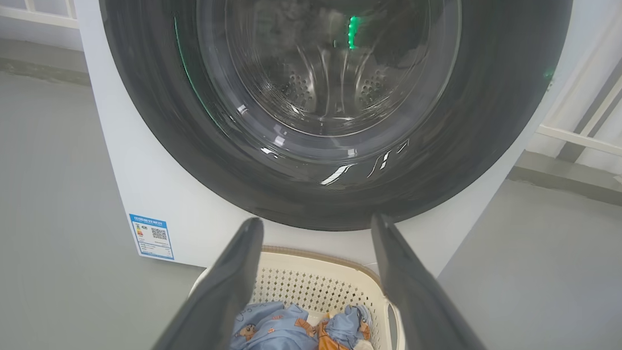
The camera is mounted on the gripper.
true distance the spot at pixel (184, 152) to the spot at pixel (49, 189) (mm): 562
the spot at pixel (46, 141) / the spot at pixel (420, 48) distance (mm): 1040
the spot at pixel (184, 152) compared to the spot at pixel (419, 223), nearer: spot at pixel (184, 152)
distance from the spot at pixel (451, 254) to the spot at pixel (289, 130) (mm): 352
